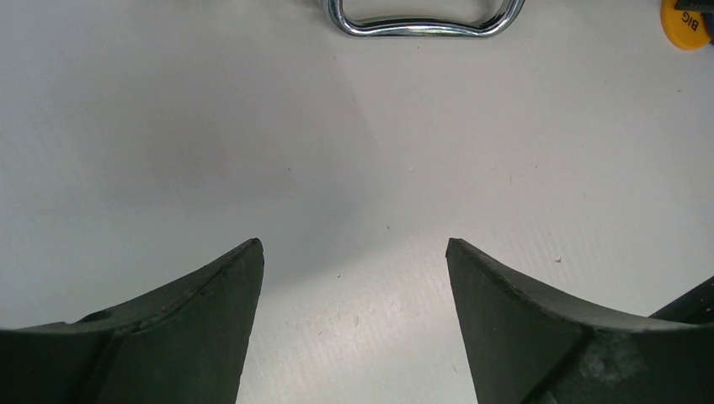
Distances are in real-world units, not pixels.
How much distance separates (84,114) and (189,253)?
79 mm

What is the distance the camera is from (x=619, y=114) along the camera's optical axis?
0.24 m

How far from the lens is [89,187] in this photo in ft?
0.54

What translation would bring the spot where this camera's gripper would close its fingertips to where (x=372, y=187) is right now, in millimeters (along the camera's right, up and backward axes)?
(9, 27, -50)

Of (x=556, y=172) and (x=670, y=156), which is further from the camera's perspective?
(x=670, y=156)

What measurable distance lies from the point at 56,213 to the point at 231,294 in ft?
0.36

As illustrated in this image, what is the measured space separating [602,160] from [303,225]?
0.20 metres

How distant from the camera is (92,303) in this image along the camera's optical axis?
0.17m

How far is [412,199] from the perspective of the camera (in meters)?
0.21

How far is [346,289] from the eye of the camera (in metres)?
0.20

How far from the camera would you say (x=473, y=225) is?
0.22 m

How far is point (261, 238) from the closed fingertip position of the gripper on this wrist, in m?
0.06

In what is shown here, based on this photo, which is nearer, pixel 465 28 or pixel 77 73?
pixel 77 73

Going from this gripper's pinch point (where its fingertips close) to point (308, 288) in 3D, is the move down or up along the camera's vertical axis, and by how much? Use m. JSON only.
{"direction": "down", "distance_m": 0.027}

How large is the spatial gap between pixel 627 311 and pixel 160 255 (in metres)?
0.30

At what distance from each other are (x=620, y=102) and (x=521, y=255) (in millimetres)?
129

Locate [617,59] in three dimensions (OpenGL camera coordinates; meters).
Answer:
(0.176, 0.098, -0.243)

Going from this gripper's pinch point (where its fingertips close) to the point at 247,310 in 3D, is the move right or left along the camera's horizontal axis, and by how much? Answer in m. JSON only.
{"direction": "left", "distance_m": 0.037}

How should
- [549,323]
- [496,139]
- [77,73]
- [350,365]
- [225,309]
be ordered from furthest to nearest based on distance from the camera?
[496,139]
[350,365]
[77,73]
[225,309]
[549,323]

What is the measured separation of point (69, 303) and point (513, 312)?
186 millimetres

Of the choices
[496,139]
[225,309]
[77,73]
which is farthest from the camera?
[496,139]

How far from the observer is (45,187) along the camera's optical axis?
160mm

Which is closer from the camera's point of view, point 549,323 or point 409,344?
point 549,323

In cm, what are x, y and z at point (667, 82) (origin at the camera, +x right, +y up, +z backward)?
(22.0, 8.6, -25.5)

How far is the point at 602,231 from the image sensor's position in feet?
0.80

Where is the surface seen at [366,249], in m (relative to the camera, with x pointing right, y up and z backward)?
(0.004, -0.025, -0.199)

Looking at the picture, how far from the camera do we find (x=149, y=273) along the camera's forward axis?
6.73 inches
